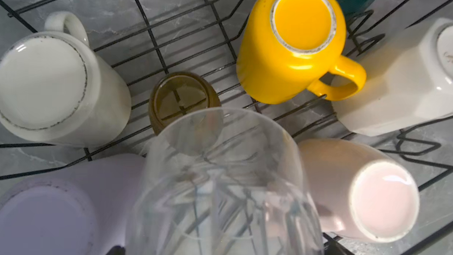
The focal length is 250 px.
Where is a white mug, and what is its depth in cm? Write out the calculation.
Pixel: (432, 68)
Edge pixels: (394, 36), (427, 121)
Apparent size = √((427 − 394)² + (121 − 36)²) = 91 px
Real size ≈ 6.9 cm
Distance = focal length × real size / apparent size = 250 × 6.9 / 91 = 19.0 cm
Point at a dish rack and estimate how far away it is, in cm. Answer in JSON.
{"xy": [434, 156], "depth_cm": 31.3}
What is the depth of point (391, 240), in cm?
16.6
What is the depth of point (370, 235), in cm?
16.4
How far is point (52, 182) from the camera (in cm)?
13.1
